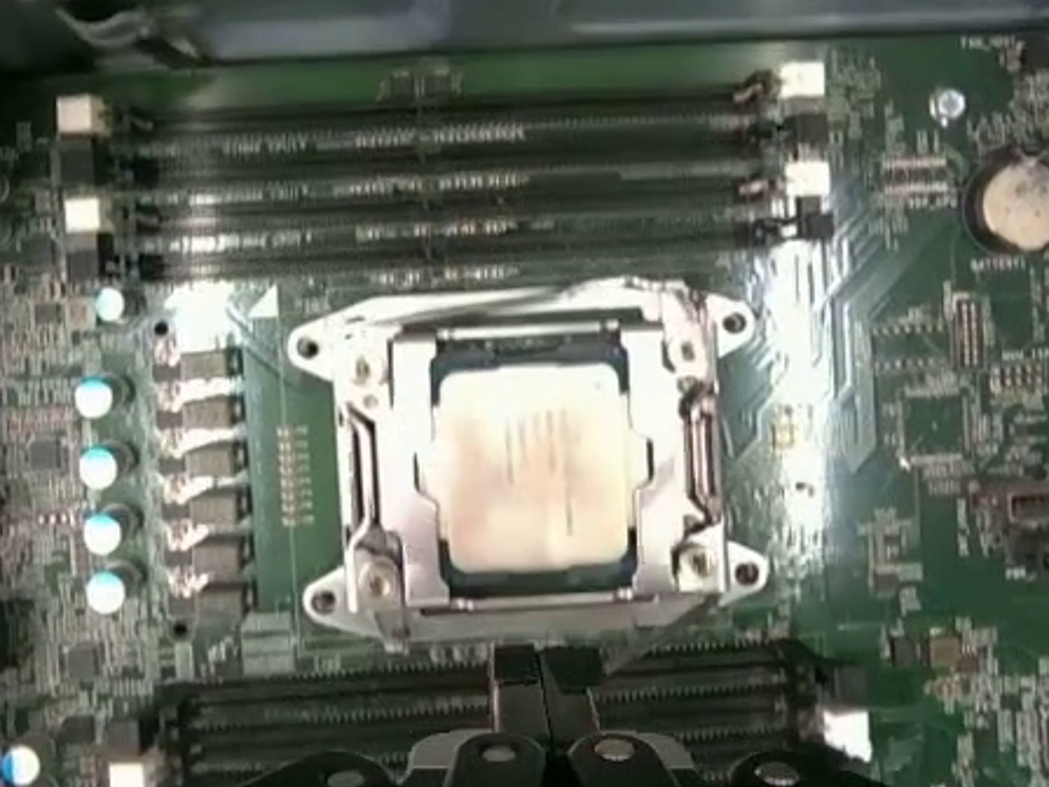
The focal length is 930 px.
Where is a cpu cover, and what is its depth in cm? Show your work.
Pixel: (530, 326)
Opposite edges: (341, 474), (717, 449)
Size in the image = √((717 - 341)² + (474 - 449)²) = 377 px
True size ≈ 8.1 cm
Depth = focal length × true size / size in the image = 930 × 8.1 / 377 = 20.0 cm
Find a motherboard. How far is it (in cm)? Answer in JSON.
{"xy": [956, 532], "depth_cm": 21.0}
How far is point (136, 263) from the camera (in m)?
0.193
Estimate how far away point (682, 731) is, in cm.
20.4
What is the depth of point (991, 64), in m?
0.210
